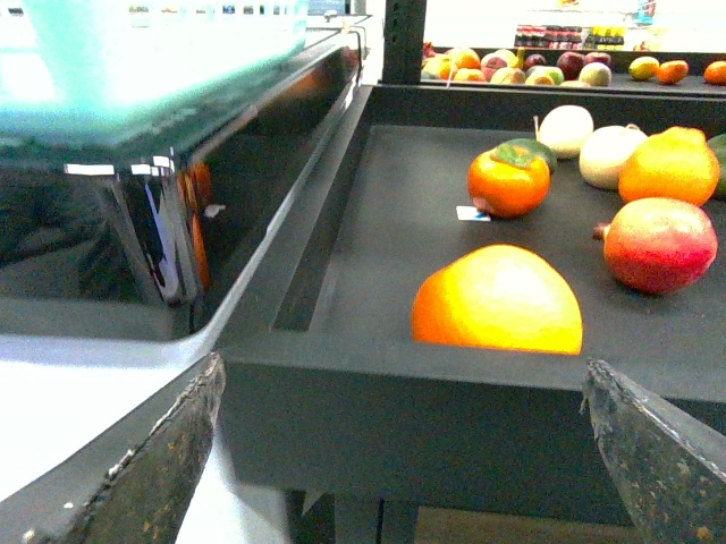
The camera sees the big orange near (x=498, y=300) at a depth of 21.7 cm.
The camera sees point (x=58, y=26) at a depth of 13.9 cm.
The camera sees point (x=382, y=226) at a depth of 47.0 cm.
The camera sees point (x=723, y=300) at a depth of 34.5 cm.
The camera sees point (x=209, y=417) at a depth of 9.2 cm.
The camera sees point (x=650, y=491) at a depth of 8.0 cm.
